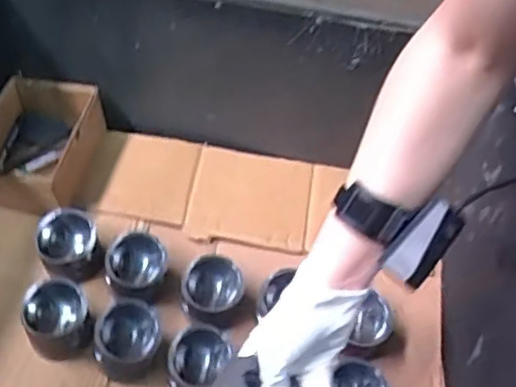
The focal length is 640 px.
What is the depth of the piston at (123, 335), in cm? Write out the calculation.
Edge pixels: (127, 298), (127, 382)
True size ≈ 11.3 cm
Apparent size = 382 − 298 = 84 px
Depth = focal length × true size / apparent size = 640 × 11.3 / 84 = 86.1 cm
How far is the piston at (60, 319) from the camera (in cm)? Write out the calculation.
Edge pixels: (56, 278), (56, 361)
True size ≈ 11.2 cm
Apparent size = 361 − 278 = 83 px
Depth = focal length × true size / apparent size = 640 × 11.2 / 83 = 86.4 cm
